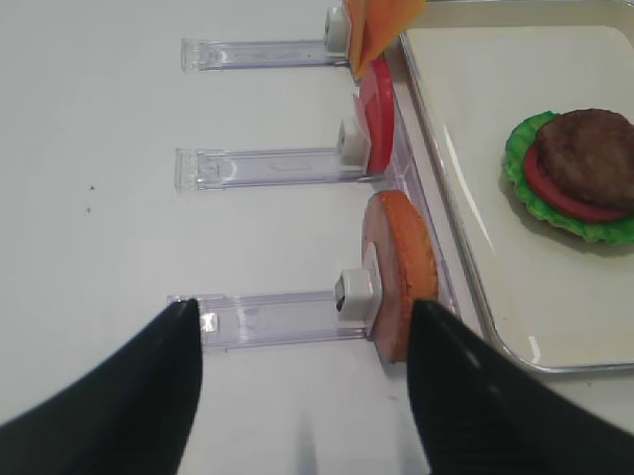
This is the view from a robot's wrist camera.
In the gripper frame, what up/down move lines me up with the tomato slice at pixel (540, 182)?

Move 5.1 cm down.

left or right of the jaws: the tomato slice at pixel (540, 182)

My answer: right.

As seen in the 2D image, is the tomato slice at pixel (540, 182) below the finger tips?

No.

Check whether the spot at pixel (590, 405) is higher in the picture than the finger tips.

No.

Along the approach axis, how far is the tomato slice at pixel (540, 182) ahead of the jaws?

24.2 cm or so.

